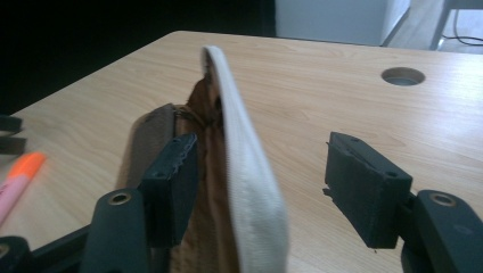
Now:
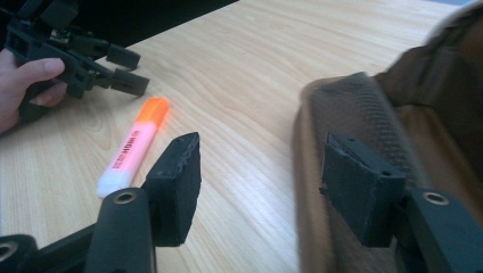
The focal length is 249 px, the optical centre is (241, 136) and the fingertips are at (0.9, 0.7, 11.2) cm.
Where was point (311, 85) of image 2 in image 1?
[140, 119]
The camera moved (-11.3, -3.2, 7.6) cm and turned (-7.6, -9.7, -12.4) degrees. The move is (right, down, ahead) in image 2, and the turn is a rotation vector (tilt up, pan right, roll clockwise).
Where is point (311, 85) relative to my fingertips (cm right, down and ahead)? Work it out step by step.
Match in image 1: (140, 119)
Lens distortion: small
Without the rotation = (140, 119) rotated by (7.6, 9.7, 12.4) degrees = (194, 71)
Disparity in x = 194 - 311 = -117 px
Pixels from centre = 194 - 241 = -47 px
Depth = (focal length × move right - pixels from centre × move ahead) / disparity = (249 × (-11.3) - (-47) × 7.6) / (-117) = (-2813.7 - (-357.2)) / (-117) = -2456.5 / (-117) = 21.0 cm
Right of the camera = (x - centre x) × depth / focal length = (311 - 241) × 21.0 / 249 = 5.9 cm
Down from the camera = (y - centre y) × depth / focal length = (85 - 136) × 21.0 / 249 = -4.3 cm
From the fingertips = (right, down, depth) - fingertips = (5.9, -4.3, 21.0) - (0.9, 0.7, 11.2) = (5.0, -5.0, 9.8) cm
Between the fingers? no
